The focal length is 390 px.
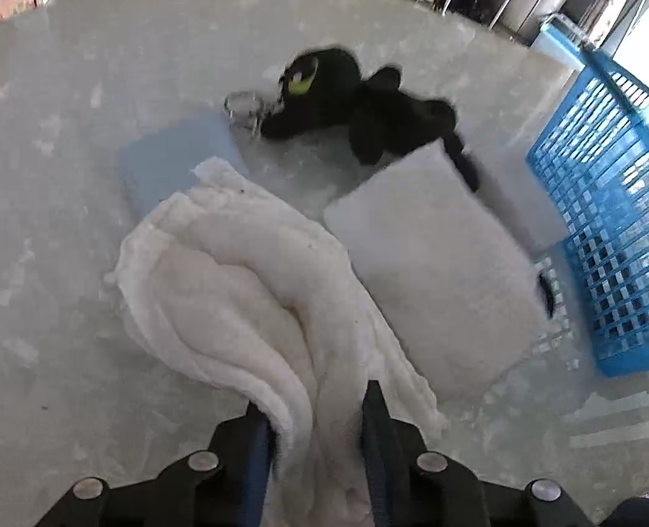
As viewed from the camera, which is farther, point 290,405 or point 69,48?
point 69,48

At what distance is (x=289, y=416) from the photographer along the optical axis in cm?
9.5

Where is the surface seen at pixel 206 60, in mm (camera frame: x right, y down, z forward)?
(-97, -172, 278)

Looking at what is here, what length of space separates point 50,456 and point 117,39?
0.337 m

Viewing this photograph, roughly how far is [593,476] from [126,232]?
0.344m

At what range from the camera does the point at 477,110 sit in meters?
0.342

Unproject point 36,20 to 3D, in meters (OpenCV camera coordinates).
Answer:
(-0.314, -0.280, 0.267)

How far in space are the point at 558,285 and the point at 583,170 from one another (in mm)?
98

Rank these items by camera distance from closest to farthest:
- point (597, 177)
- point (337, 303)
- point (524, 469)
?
1. point (337, 303)
2. point (524, 469)
3. point (597, 177)

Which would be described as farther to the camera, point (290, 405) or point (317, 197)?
point (317, 197)

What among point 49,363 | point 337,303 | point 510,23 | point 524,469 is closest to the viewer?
point 337,303

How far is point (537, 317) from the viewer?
17.5 cm

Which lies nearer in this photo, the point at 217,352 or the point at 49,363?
the point at 217,352

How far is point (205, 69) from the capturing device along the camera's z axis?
10.73 inches

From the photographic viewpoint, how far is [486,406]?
0.202 meters

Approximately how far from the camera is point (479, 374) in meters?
0.171

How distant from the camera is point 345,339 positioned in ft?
0.351

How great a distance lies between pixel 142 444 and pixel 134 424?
1.0 cm

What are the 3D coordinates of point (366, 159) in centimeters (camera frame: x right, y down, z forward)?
(2.6, -6.5, 23.3)

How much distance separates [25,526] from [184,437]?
0.103 metres

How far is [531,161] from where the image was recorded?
0.309 m

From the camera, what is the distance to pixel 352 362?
105 mm

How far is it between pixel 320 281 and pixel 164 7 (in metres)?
0.373
